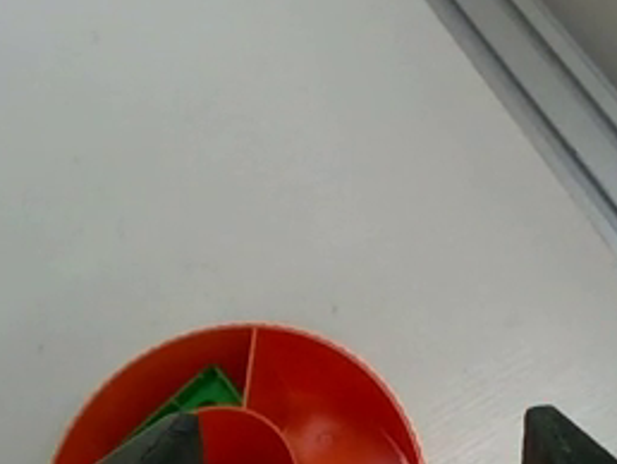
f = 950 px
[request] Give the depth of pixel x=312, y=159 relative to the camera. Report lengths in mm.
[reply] 534 millimetres
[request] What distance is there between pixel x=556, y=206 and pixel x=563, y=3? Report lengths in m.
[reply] 0.155 metres
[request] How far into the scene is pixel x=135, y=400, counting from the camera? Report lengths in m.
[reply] 0.391 metres
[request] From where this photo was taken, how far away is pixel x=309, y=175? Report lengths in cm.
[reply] 52.8 centimetres
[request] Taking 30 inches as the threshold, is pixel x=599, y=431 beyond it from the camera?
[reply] no
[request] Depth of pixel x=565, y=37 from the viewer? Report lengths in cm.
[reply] 57.2 centimetres
